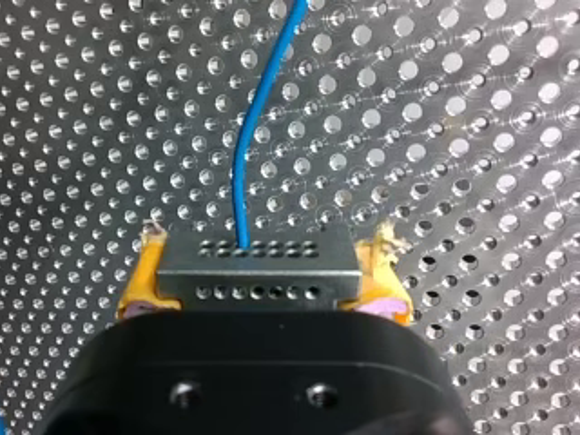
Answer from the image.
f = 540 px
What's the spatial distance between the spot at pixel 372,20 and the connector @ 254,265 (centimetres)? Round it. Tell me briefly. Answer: Best guess: 19 centimetres.
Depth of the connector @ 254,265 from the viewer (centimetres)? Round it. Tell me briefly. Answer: 11 centimetres.
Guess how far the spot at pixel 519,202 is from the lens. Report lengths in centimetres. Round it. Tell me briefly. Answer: Its depth is about 27 centimetres.
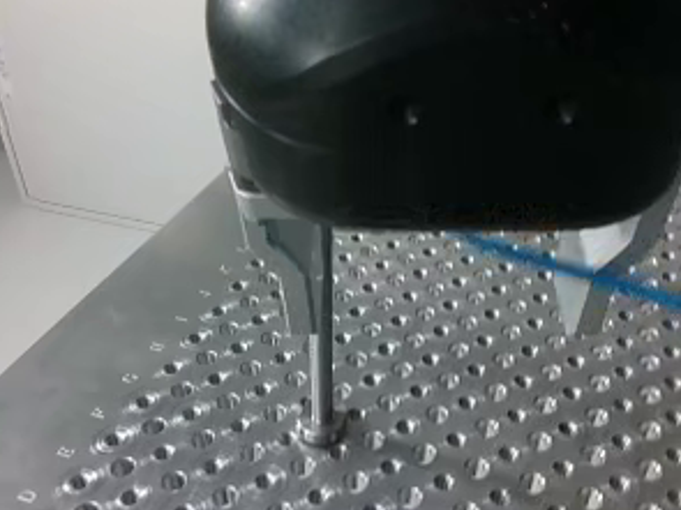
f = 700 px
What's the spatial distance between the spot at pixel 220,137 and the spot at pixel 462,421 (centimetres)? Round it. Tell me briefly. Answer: Best guess: 122 centimetres.
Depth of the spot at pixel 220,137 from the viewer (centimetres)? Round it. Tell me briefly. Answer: 142 centimetres.
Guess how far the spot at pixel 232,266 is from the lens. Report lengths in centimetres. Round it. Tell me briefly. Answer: Its depth is about 36 centimetres.
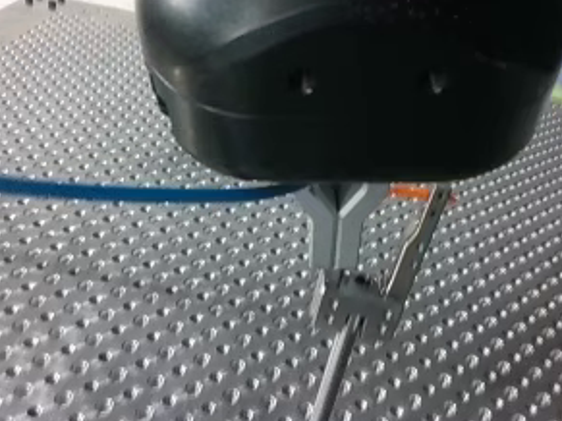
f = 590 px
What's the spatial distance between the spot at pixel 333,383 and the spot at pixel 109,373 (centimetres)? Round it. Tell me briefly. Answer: Best guess: 13 centimetres.
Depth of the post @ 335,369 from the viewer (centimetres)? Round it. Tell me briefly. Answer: 23 centimetres.
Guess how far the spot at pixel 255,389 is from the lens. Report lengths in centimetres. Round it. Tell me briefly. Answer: Its depth is about 31 centimetres.
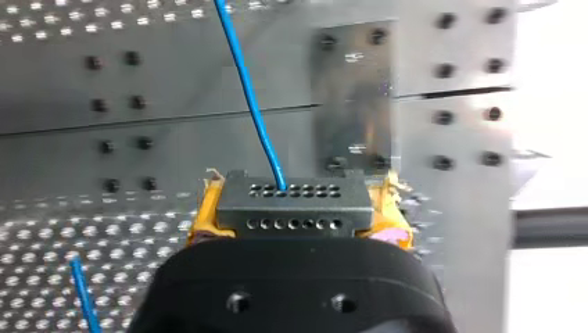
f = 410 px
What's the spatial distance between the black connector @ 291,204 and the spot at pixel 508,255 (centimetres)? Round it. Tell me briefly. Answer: Best guess: 24 centimetres.
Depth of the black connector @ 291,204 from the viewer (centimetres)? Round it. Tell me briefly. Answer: 11 centimetres.
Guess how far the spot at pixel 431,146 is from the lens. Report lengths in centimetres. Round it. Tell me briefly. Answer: Its depth is about 29 centimetres.
